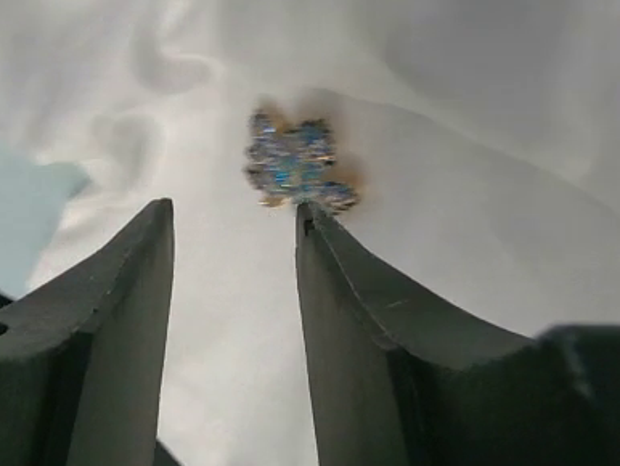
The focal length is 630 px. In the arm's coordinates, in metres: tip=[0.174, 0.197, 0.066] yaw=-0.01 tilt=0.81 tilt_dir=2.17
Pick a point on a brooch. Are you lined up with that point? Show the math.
Brooch: pixel (293, 156)
Spot straight below the gripper: (320, 164)
Gap right in the picture ≈ -0.009 m
Gap up in the picture ≈ 0.001 m
Picture right, in the arm's axes = (cos(yaw), sin(yaw)) = (cos(-0.01), sin(-0.01)) = (1.000, -0.010)
Picture up, in the arm's axes = (-sin(yaw), cos(yaw)) = (0.010, 1.000)
Move = gap right × picture right + gap up × picture up = -0.009 × (1.000, -0.010) + 0.001 × (0.010, 1.000) = (-0.009, 0.001) m
Goal = tip + move = (0.174, 0.197) + (-0.009, 0.001) = (0.165, 0.198) m
Distance to move = √((-0.009)² + 0.001²) = 0.009 m
Lined up (within 0.02 m)? 0.009 < 0.02, so yes
